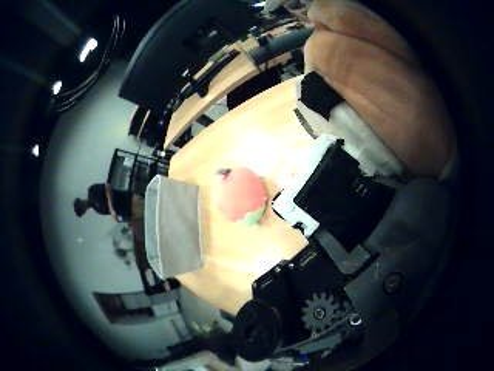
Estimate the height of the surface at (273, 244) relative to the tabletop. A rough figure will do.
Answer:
0 cm
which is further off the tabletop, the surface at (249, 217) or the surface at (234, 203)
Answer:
the surface at (234, 203)
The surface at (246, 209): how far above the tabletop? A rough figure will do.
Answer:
7 cm
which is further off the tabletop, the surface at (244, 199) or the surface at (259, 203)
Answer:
the surface at (244, 199)
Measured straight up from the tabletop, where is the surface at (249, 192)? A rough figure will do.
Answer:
7 cm
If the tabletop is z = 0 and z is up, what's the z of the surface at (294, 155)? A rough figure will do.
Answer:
0 cm
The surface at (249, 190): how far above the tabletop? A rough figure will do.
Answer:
7 cm
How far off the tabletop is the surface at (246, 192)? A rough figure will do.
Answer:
8 cm
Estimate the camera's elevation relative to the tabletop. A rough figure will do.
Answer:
26 cm
